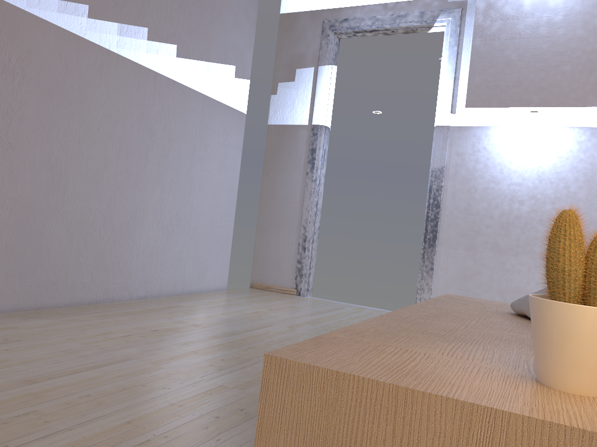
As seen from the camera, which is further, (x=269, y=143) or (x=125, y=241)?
(x=269, y=143)

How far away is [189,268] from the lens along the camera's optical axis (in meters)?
3.39

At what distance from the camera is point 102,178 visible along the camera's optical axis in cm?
268

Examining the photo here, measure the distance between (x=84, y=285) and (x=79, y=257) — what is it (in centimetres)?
15

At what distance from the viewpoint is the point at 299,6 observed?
13.3 feet

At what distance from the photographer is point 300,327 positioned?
2.67 metres

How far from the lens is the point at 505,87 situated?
3.14 m

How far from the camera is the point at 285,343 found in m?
2.27

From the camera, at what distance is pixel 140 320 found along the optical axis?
2411 millimetres

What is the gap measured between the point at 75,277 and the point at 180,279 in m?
0.82

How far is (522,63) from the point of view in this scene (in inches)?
122

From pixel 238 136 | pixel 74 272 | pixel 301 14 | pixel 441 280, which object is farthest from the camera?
pixel 301 14

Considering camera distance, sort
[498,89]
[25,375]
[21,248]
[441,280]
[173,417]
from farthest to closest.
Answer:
1. [441,280]
2. [498,89]
3. [21,248]
4. [25,375]
5. [173,417]

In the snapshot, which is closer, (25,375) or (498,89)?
(25,375)

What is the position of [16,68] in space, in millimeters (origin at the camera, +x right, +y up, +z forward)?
(-1206, 665, 2211)

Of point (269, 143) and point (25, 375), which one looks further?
point (269, 143)

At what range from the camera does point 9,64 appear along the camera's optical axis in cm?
218

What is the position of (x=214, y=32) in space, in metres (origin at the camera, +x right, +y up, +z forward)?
(-0.55, 1.26, 3.40)

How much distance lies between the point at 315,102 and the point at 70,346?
267 cm

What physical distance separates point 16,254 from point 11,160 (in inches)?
16.3

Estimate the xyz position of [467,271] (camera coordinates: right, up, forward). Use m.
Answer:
(1.10, -0.31, 3.38)

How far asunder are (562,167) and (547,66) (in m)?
0.62

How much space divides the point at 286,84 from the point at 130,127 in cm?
160
